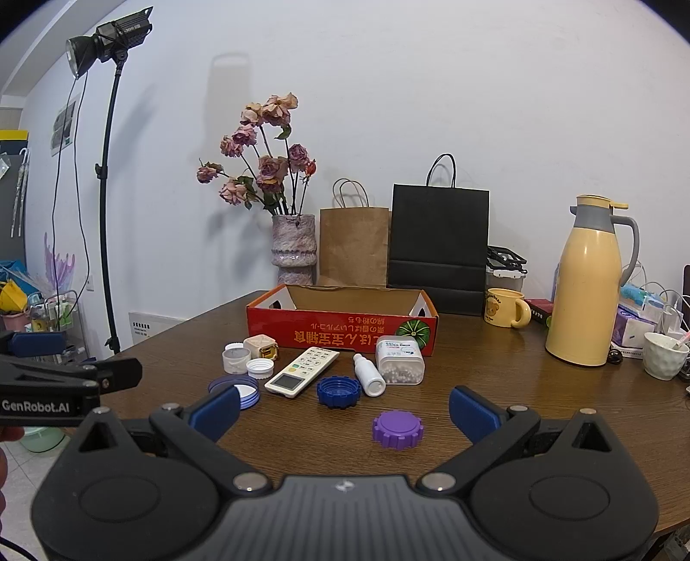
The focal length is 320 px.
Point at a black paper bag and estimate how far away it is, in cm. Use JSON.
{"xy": [439, 226], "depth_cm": 78.0}
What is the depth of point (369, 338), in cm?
54.2
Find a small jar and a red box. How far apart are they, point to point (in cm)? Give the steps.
Small jar: at (399, 355), depth ~ 44.0 cm
Red box: at (350, 318), depth ~ 53.4 cm
Difference across the image ~ 8.2 cm
Depth difference = 53.4 - 44.0 = 9.4 cm
Total distance = sqrt(difference across the image**2 + depth difference**2) = sqrt(8.2**2 + 9.4**2) = 12.5 cm
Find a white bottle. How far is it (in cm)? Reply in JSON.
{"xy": [370, 378], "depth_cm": 40.8}
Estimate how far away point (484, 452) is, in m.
0.065
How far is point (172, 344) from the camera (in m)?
0.554
